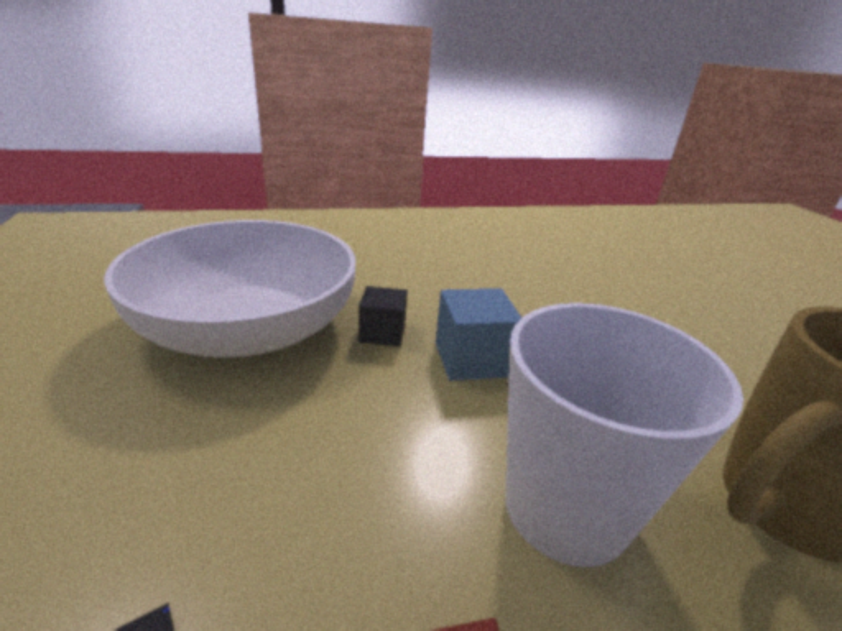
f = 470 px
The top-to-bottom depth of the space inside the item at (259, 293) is 4.5 cm.
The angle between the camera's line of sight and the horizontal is 31 deg.
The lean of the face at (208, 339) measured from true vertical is 12 deg.
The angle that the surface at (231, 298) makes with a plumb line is 89 deg.
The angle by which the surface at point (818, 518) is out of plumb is 6 deg.
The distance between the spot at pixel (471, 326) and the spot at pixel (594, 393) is 8.5 cm.
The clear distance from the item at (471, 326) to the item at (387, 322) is 2.4 cm.
